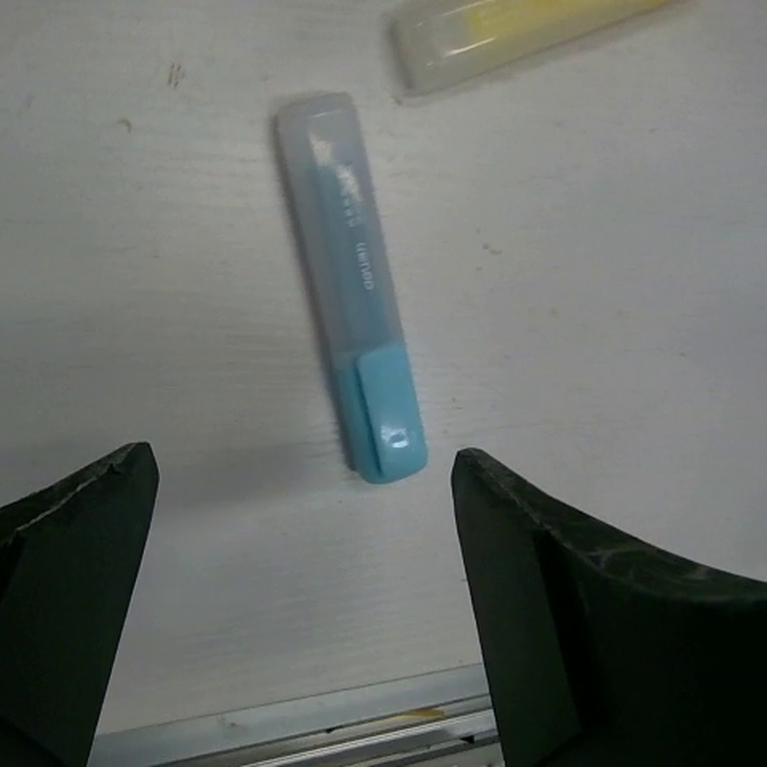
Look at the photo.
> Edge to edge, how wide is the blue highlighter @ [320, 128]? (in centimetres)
2.4 centimetres, roughly.
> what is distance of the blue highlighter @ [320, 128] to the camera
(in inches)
The camera is 7.2 inches from the blue highlighter @ [320, 128].
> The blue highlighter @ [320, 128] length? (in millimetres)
Somewhere around 118 millimetres.
